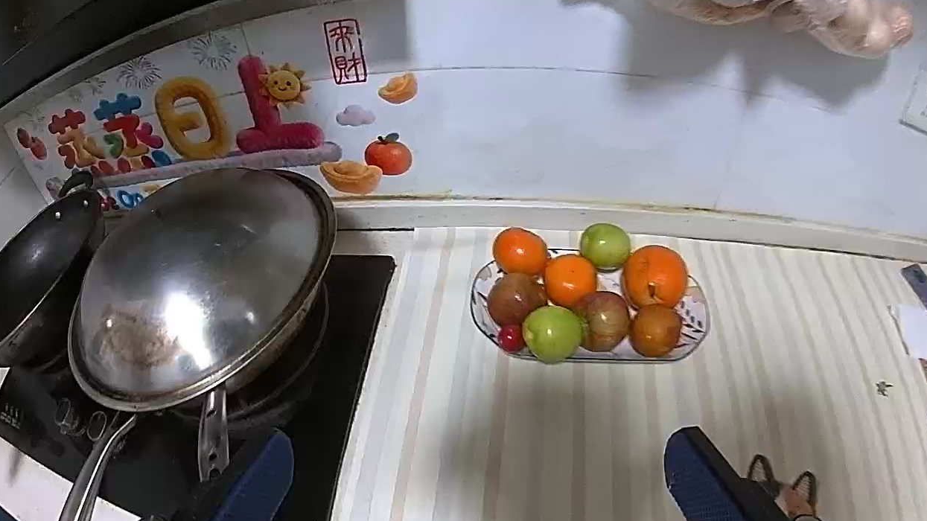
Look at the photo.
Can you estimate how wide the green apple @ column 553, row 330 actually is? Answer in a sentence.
It measures about 6 cm.
